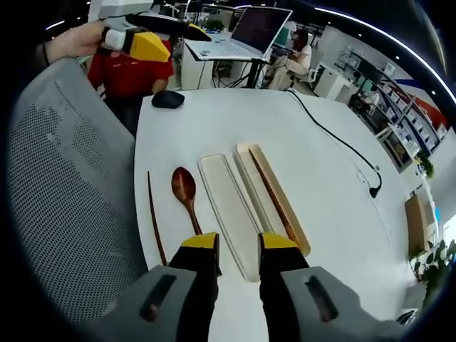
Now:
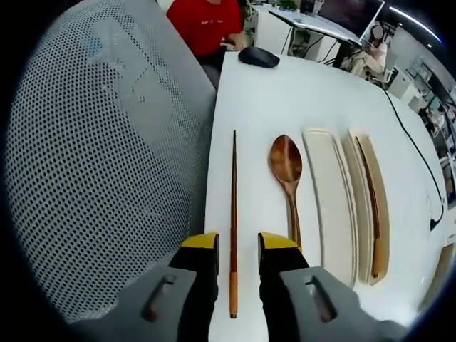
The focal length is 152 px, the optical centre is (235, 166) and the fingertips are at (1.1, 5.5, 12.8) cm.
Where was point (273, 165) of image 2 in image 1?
[175, 190]
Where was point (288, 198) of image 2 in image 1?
[189, 212]
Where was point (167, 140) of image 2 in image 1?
[99, 179]
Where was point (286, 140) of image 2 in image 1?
[181, 171]
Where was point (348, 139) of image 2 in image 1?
[237, 155]
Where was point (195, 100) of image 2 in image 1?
[117, 150]
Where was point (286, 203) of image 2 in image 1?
[188, 215]
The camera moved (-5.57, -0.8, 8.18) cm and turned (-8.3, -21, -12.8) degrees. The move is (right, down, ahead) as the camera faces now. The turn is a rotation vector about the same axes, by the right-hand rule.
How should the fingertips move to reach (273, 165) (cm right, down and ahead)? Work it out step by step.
Match in image 1: (175, 190)
Lens distortion: too large to triangulate
Depth ≈ 17.1 cm
Right of the camera ≈ 4.5 cm
Down from the camera ≈ -0.1 cm
From the fingertips = (right, down, depth) − fingertips = (4.5, -0.1, 17.1) − (1.1, 5.5, 12.8) = (3.4, -5.6, 4.3) cm
Between the fingers? no
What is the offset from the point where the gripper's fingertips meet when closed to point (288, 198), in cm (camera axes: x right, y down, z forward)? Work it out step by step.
Match in image 1: (189, 212)
Lens distortion: too large to triangulate
Depth ≈ 16.0 cm
Right of the camera ≈ 6.0 cm
Down from the camera ≈ 3.6 cm
From the fingertips = (right, down, depth) − fingertips = (6.0, 3.6, 16.0) − (1.1, 5.5, 12.8) = (4.9, -1.9, 3.2) cm
Between the fingers? no
